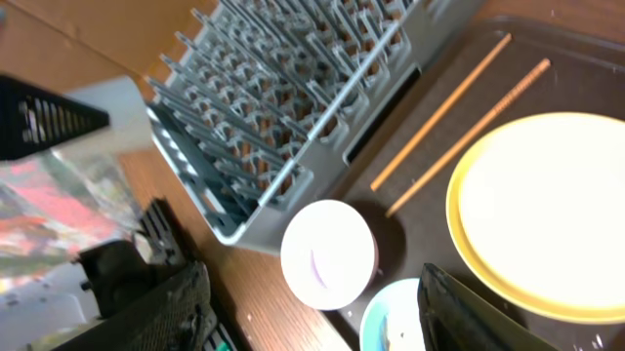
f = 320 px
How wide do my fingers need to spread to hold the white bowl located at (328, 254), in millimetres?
119
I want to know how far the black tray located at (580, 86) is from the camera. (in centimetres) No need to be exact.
31
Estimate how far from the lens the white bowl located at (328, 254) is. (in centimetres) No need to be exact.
40
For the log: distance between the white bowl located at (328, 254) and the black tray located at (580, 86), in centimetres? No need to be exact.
32
